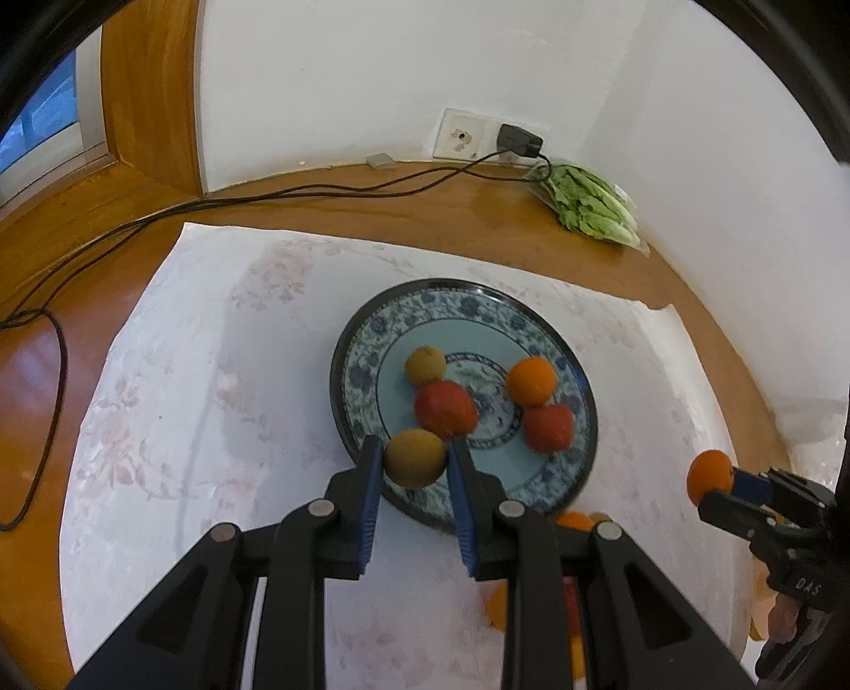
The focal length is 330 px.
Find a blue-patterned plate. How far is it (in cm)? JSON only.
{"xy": [482, 329], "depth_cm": 23.3}
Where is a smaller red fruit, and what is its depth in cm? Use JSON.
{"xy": [547, 425], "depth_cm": 17.2}
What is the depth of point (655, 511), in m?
0.19
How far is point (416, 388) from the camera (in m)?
0.19
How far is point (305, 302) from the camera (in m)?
0.22
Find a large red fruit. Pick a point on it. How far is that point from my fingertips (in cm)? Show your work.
Where the fingertips would meet: at (411, 448), depth ≈ 13.1 cm
Large red fruit: at (444, 408), depth ≈ 16.2 cm
Forward = object depth − fingertip depth = 16.2 − 13.1 = 3.1 cm
Right of the fingertips ≈ 1.6 cm
Down from the fingertips ≈ -1.2 cm
Total distance = √(forward² + right² + down²) = √(3.1² + 1.6² + (-1.2)²) = 3.7 cm
